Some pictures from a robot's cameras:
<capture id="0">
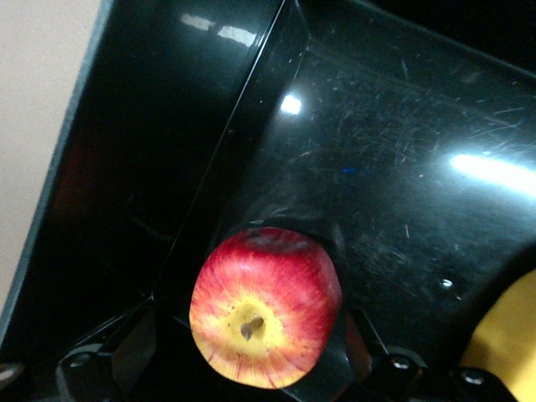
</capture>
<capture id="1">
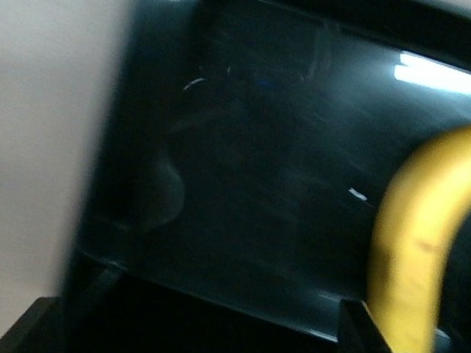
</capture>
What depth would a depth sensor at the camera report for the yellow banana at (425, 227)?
29.1 cm
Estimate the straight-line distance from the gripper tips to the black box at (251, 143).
18.2 cm
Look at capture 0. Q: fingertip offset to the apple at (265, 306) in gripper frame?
0.8 cm right, 2.5 cm up and 3.2 cm back
